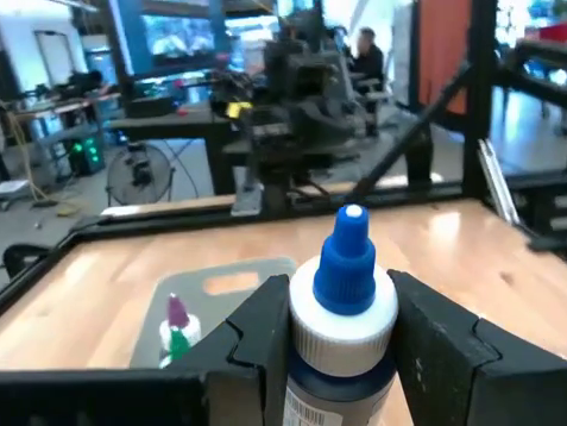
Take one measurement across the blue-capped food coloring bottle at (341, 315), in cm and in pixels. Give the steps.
Real span ≈ 2.3 cm
Edge pixels: (290, 314), (395, 318)
Apparent span = √((395 − 290)² + (318 − 314)²) = 105 px
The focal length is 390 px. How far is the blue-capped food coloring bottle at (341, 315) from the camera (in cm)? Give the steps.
Distance = focal length × real span / apparent span = 390 × 2.3 / 105 = 8.5 cm
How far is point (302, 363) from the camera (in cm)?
9.2
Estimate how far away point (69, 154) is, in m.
4.557
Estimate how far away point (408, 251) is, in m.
0.549
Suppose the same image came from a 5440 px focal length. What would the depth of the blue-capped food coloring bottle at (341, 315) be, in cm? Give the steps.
Distance = focal length × real span / apparent span = 5440 × 2.3 / 105 = 119.2 cm
